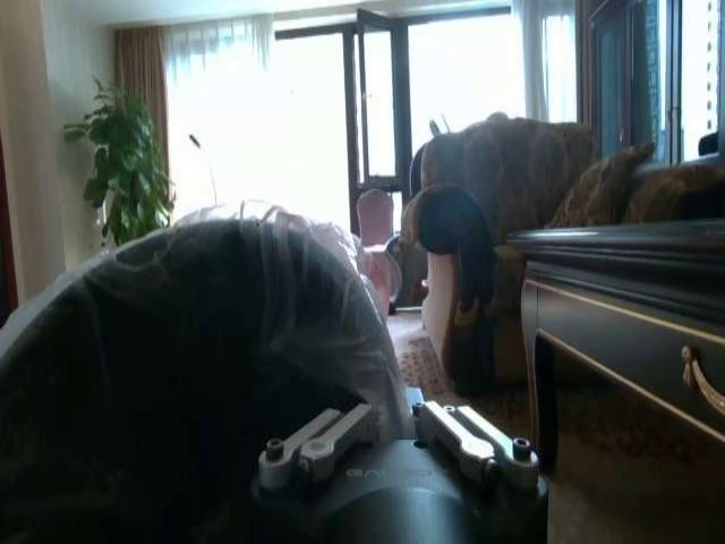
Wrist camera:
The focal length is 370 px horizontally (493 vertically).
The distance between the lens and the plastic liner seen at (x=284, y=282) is 0.7 ft.
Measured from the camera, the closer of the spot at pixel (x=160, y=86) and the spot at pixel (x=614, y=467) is the spot at pixel (x=614, y=467).
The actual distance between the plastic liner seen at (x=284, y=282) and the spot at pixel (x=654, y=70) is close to 13.2 ft.
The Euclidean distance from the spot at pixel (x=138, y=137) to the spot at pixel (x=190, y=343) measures 12.6 ft.
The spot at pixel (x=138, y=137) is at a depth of 11.0 ft.
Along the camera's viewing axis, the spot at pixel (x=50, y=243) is 10.5 ft out.
